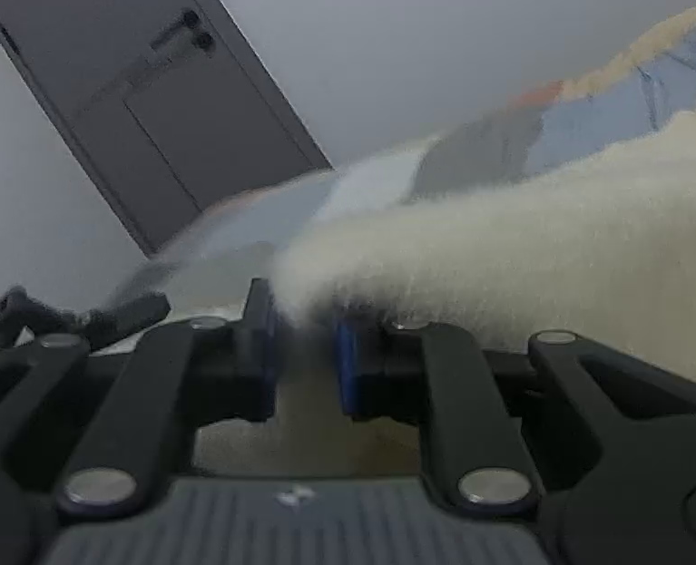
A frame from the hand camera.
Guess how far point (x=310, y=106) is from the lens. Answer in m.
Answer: 1.773 m
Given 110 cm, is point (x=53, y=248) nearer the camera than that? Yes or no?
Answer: no
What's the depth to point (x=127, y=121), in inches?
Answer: 86.8 in
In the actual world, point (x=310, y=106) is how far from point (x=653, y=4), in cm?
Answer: 93.8 cm
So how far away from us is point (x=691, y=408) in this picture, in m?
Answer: 0.076 m
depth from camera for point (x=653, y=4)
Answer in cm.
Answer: 116.6 cm
